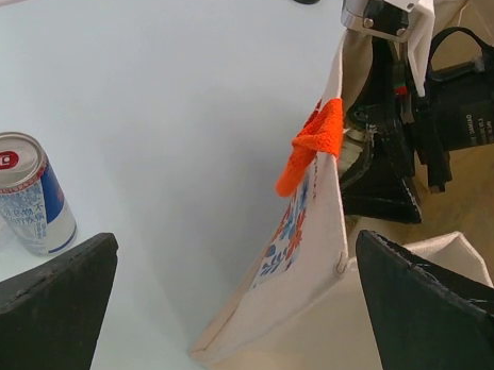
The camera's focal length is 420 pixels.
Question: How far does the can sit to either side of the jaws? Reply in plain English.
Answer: Maybe 168 millimetres left.

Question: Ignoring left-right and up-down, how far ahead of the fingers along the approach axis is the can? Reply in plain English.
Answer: The can is 128 millimetres ahead.

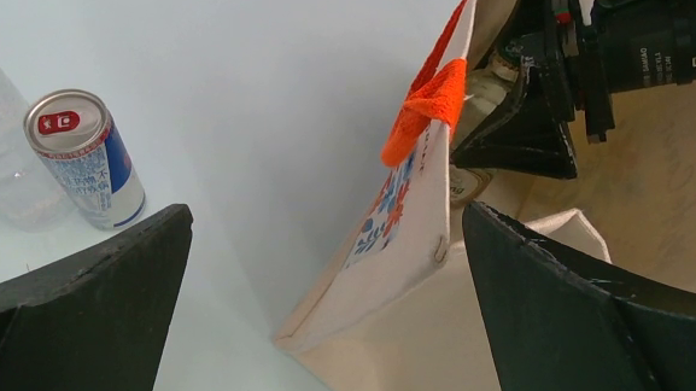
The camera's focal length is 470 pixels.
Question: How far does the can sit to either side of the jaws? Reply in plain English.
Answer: Maybe 168 millimetres left.

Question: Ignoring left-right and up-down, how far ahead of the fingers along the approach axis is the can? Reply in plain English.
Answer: The can is 127 millimetres ahead.

